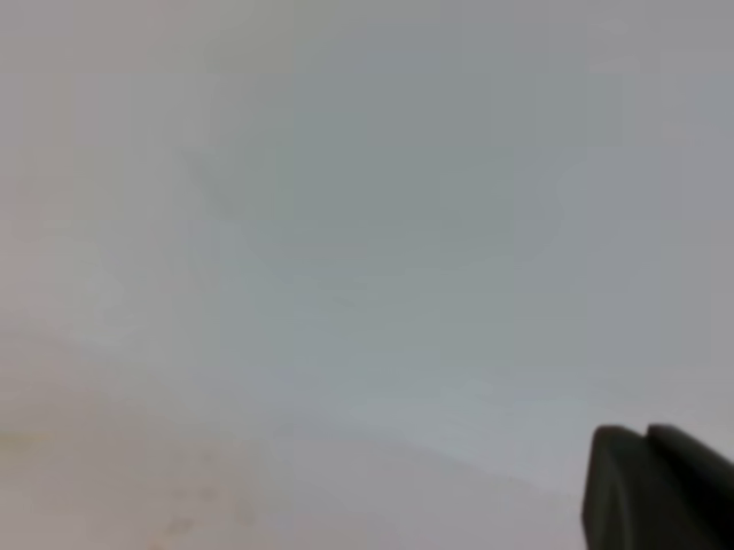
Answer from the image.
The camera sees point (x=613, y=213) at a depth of 47.2 cm.
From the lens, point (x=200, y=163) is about 54.1 cm away.
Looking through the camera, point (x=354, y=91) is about 46.4 cm away.
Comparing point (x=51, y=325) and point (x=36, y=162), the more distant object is point (x=51, y=325).
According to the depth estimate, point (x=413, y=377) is 59.8 cm from the camera.
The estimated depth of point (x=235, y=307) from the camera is 60.0 cm.
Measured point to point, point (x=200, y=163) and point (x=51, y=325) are 23.7 cm apart.
